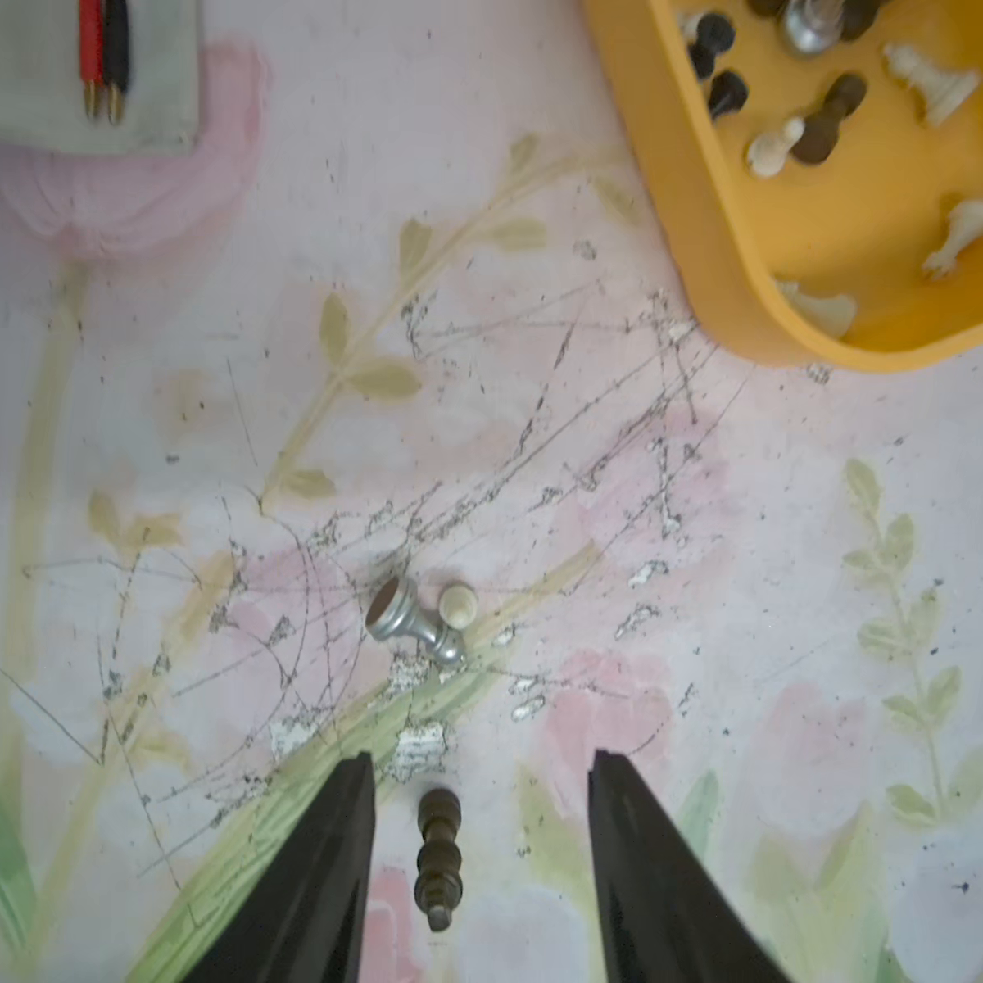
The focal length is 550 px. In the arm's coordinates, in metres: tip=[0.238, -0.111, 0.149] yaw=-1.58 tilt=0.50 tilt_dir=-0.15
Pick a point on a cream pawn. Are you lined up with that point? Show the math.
Cream pawn: pixel (456, 605)
Where the gripper would land: (460, 619)
Error right in the image ≈ -0.002 m
Error up in the image ≈ 0.005 m
Image right, in the arm's axes = (cos(yaw), sin(yaw)) = (cos(-1.58), sin(-1.58)) = (-0.009, -1.000)
Image up, in the arm's axes = (-sin(yaw), cos(yaw)) = (1.000, -0.009)
Move = error right × image right + error up × image up = -0.002 × (-0.009, -1.000) + 0.005 × (1.000, -0.009) = (0.005, 0.002) m
New position = tip + move = (0.238, -0.111) + (0.005, 0.002) = (0.243, -0.109) m
Length of the move = √(0.005² + 0.002²) = 0.005 m
Lined up (within 0.02 m)? 0.005 < 0.02, so yes
